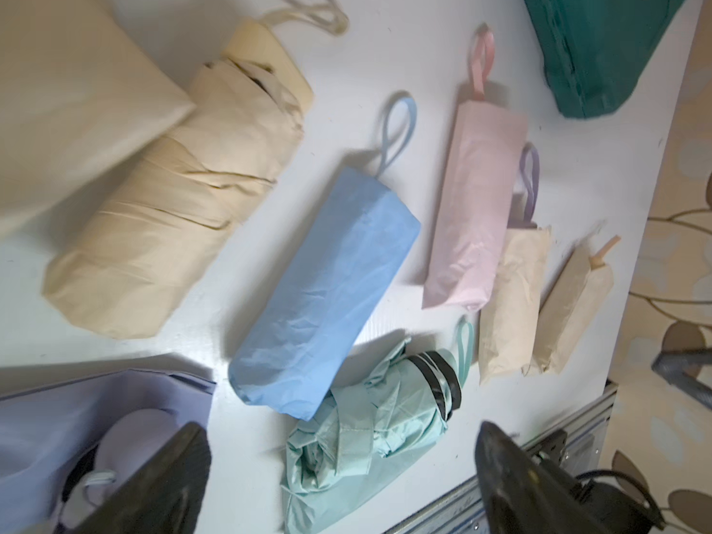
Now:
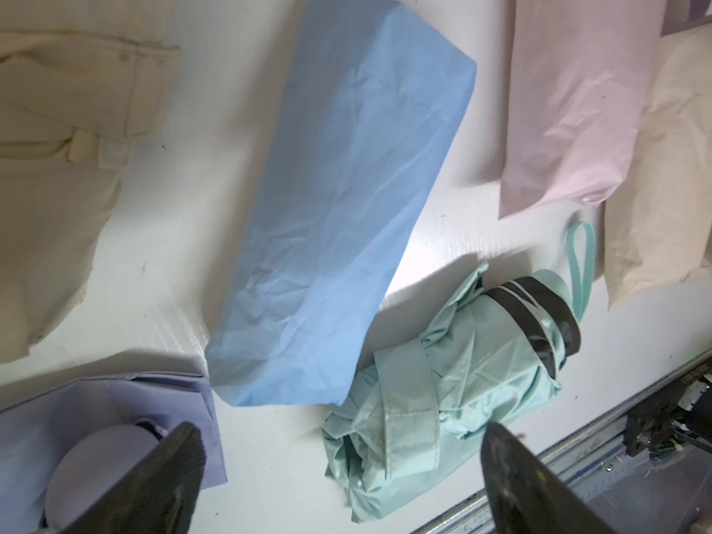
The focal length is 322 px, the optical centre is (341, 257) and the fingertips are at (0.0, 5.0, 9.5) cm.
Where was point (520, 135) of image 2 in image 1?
[437, 263]
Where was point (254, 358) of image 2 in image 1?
[274, 368]
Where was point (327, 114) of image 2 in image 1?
[347, 233]
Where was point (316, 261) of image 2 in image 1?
[325, 312]
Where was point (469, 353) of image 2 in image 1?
[396, 393]
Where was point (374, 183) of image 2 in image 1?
[363, 274]
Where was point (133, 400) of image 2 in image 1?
[162, 392]
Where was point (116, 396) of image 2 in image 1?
[151, 388]
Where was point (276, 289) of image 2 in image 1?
[298, 325]
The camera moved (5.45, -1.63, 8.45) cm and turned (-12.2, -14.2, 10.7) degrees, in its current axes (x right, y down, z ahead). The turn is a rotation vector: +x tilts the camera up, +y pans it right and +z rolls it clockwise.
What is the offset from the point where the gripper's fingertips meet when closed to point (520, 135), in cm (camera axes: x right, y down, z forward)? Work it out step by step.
In image 1: (437, 263)
Lens distortion: small, but non-square pixels can throw off triangulation
Depth by eye ≈ 16.8 cm
Right of the camera ≈ 9.4 cm
Down from the camera ≈ -6.0 cm
From the fingertips = (right, down, depth) - fingertips = (9.4, -6.0, 16.8) - (0.0, 5.0, 9.5) = (9.4, -11.0, 7.3) cm
Is that point where the fingertips would close? no
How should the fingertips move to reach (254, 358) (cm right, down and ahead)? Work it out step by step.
In image 1: (274, 368)
Lens distortion: small
Corrected for the turn = (274, 368) rotated by (12.2, 14.2, -10.7) degrees = (370, 297)
Disparity in x = 370 - 254 = 116 px
Pixels from centre = 370 - 341 = 29 px
Depth = (focal length * move right - pixels from centre * move ahead) / disparity = (322 * 5.45 - 29 * 8.45) / 116 = (1754.9 - 245.05) / 116 = 1509.85 / 116 = 13.0 cm
Right of the camera ≈ -3.5 cm
Down from the camera ≈ 3.8 cm
From the fingertips = (right, down, depth) - fingertips = (-3.5, 3.8, 13.0) - (0.0, 5.0, 9.5) = (-3.5, -1.2, 3.5) cm
Is that point where the fingertips would close? no
